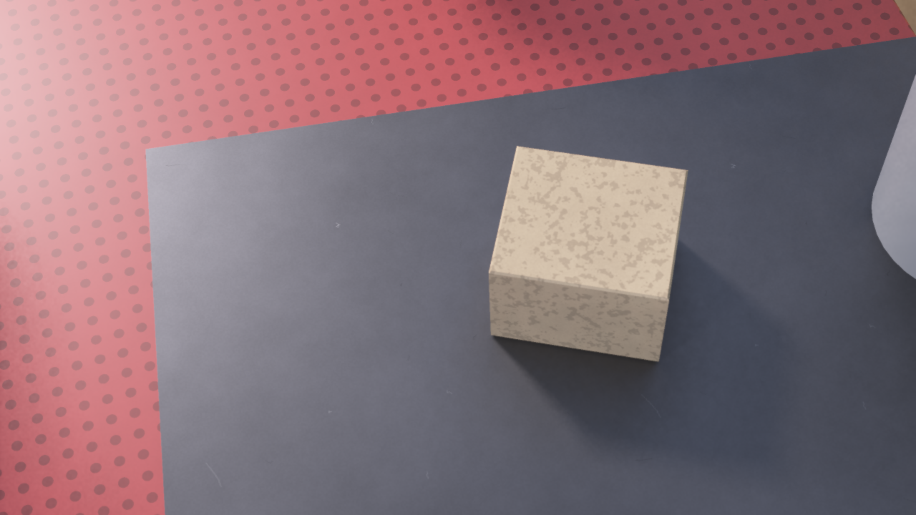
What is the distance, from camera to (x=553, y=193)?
55.7 cm

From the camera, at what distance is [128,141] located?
2.104 ft

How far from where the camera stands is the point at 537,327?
568mm

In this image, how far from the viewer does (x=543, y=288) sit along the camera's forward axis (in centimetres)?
54.2

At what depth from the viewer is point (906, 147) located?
1.813ft

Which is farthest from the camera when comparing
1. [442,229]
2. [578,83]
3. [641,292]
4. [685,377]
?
[578,83]

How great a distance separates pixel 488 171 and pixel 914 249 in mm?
175

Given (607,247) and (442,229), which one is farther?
(442,229)

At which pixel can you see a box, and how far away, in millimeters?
(586,252), 543 millimeters

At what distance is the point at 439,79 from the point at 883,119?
0.19 m

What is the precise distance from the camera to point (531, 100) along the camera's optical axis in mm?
642

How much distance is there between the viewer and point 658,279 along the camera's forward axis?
1.758ft

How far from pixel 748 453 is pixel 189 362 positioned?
21.8 centimetres

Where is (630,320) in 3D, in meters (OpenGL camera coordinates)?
(0.064, -0.023, -0.549)

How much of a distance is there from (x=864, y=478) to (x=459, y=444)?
0.492ft

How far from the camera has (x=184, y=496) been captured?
550 mm

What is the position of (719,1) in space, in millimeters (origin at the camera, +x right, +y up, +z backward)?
(119, 117, -671)

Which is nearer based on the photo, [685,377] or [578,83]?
[685,377]
